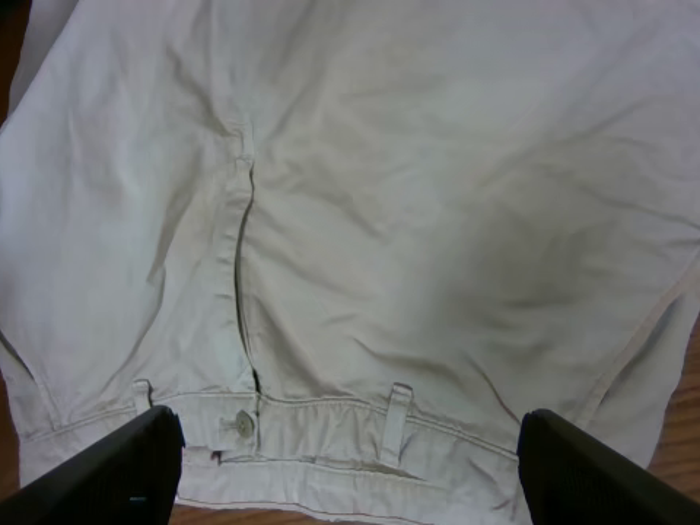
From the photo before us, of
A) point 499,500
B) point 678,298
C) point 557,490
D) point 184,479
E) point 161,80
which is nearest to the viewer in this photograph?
point 557,490

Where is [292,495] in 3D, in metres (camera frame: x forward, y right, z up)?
(0.335, -0.041, -0.165)

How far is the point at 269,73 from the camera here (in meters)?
0.302

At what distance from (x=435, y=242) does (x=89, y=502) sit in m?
0.245

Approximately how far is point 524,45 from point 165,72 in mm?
231

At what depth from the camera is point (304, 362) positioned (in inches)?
12.65

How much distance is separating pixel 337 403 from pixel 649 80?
264mm

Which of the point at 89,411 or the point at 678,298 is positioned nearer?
the point at 678,298

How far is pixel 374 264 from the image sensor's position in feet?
0.986

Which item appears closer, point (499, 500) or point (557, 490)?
point (557, 490)

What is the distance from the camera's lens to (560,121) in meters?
0.263

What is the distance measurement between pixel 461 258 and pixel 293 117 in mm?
138

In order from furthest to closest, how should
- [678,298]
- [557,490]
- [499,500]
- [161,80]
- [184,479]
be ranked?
[184,479], [161,80], [499,500], [678,298], [557,490]

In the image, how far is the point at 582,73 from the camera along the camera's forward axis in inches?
10.11

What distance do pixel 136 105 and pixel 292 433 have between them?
25.4 cm

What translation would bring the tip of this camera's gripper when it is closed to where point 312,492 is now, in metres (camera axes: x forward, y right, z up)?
(0.235, -0.026, -0.126)

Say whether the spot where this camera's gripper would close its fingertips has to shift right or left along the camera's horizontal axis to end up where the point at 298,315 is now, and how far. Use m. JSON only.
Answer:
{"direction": "left", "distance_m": 0.034}

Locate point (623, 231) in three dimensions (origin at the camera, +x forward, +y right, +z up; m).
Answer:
(0.261, 0.152, 0.017)

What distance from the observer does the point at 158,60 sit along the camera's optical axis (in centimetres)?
32.0

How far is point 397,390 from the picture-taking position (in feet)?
1.006

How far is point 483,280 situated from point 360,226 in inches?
3.22

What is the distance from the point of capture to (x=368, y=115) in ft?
0.949

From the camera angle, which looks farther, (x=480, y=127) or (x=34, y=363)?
(x=34, y=363)

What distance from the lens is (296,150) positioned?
0.304 metres

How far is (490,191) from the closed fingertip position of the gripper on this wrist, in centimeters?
21.4

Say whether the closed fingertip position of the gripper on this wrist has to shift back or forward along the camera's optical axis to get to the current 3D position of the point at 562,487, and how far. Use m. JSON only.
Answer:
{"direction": "back", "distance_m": 0.017}

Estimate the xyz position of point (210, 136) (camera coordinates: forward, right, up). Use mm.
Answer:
(317, -94, 85)
